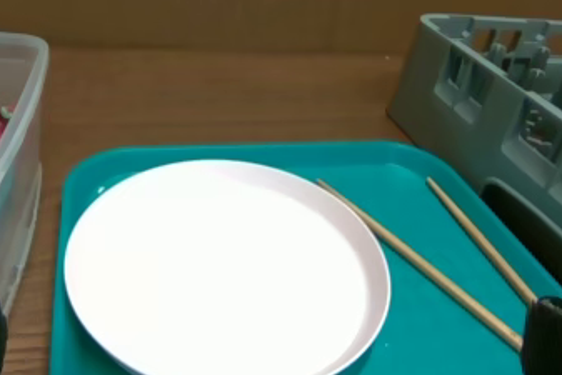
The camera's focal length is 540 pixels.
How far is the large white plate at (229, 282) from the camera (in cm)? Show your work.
Physical size ≈ 18.3 cm
Edges: (65, 281), (389, 281)
Apparent size = 389 - 65 = 324 px
Depth = focal length · physical size / apparent size = 540 · 18.3 / 324 = 30.5 cm
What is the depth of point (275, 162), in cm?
43.6
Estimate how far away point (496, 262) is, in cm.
37.2
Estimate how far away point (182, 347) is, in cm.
27.7
